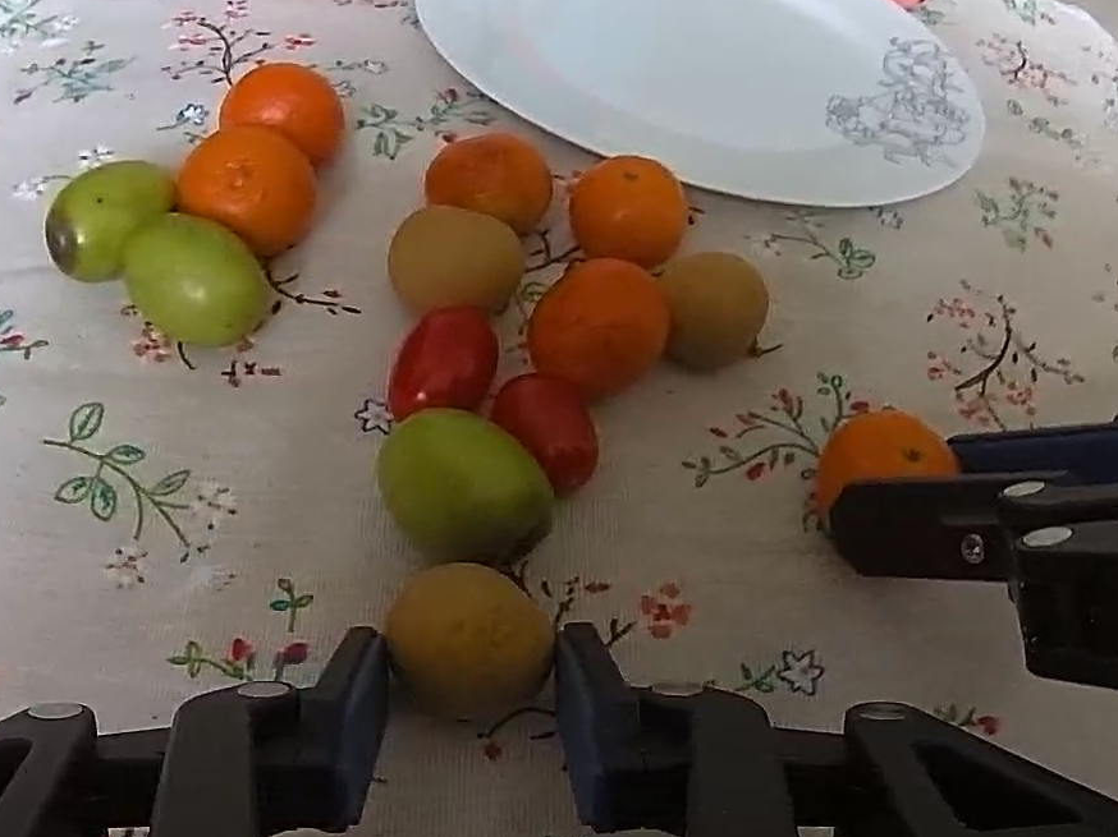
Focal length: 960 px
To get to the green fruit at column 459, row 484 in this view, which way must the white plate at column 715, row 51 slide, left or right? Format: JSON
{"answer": "left"}
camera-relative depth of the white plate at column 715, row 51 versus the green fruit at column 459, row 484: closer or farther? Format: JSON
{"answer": "farther"}
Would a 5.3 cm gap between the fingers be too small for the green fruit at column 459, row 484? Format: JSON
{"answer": false}
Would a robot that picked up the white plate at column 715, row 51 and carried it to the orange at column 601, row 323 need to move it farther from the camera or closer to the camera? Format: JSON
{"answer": "closer"}
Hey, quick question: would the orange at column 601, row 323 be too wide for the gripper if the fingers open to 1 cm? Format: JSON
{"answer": true}
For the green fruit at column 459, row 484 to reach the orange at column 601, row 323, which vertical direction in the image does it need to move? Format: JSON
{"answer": "up"}
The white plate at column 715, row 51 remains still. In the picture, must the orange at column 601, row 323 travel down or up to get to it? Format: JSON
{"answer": "up"}
